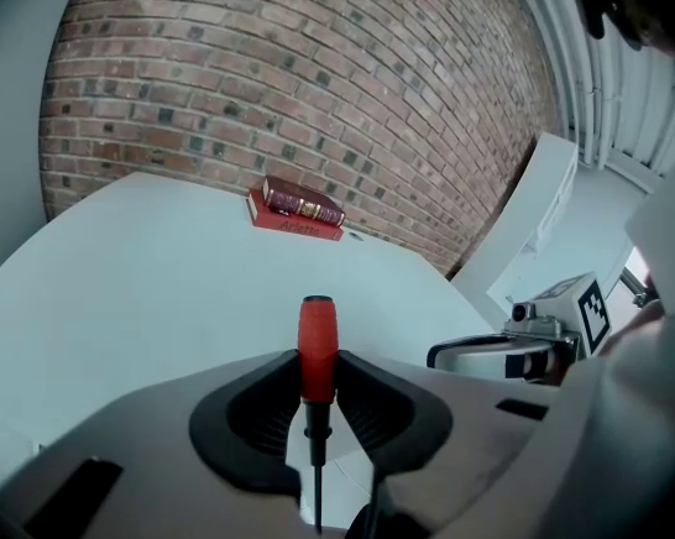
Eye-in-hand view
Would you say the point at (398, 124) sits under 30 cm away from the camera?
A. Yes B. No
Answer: B. No
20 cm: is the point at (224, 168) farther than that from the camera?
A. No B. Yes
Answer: B. Yes
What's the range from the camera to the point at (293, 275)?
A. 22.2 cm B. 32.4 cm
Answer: B. 32.4 cm
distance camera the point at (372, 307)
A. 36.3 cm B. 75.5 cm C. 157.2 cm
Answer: A. 36.3 cm
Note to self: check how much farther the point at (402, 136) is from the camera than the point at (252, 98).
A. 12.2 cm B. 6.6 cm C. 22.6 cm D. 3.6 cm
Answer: C. 22.6 cm
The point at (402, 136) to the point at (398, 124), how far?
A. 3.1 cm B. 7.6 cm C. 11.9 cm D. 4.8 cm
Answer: D. 4.8 cm
